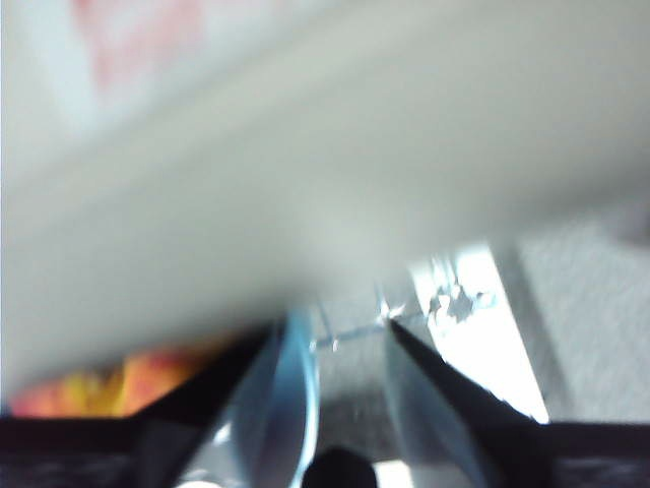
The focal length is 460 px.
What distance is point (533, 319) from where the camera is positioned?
224 mm

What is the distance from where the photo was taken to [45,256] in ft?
0.446

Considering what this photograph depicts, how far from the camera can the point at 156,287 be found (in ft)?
0.421

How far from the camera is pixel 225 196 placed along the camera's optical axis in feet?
0.399

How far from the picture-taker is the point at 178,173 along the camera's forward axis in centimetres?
12.5

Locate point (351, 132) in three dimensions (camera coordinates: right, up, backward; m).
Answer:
(0.004, 0.026, -0.110)

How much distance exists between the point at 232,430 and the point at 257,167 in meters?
0.064

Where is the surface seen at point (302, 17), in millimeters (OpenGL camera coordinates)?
(-8, 56, -115)

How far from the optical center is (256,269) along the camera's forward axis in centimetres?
12.0

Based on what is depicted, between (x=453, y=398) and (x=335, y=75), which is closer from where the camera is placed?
(x=453, y=398)

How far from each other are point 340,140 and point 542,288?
0.504 ft

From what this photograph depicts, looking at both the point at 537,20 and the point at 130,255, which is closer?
the point at 537,20

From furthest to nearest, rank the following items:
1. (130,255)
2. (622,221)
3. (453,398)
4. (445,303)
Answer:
(445,303), (622,221), (130,255), (453,398)

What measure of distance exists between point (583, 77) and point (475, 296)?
0.483 ft

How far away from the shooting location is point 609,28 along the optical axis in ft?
0.321

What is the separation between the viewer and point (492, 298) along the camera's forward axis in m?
0.228

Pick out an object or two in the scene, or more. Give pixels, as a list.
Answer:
- apple (113, 390)

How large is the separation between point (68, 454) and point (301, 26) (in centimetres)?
10.2
